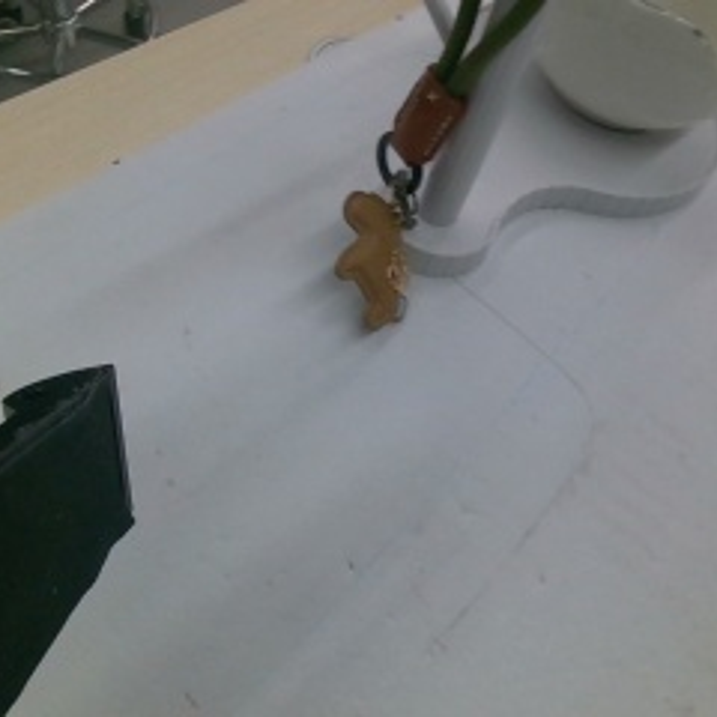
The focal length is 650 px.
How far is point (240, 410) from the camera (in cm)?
25.0
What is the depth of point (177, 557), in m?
0.22
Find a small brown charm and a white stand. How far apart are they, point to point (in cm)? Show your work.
Small brown charm: pixel (371, 261), depth: about 26.4 cm
White stand: pixel (563, 162), depth: about 33.4 cm
Difference in the image plane: about 11.6 cm
Depth difference = 33.4 - 26.4 = 7.0 cm
Straight-line distance = sqrt(difference in the image plane^2 + depth difference^2) = sqrt(11.6^2 + 7.0^2) = 13.5 cm
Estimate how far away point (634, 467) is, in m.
0.27
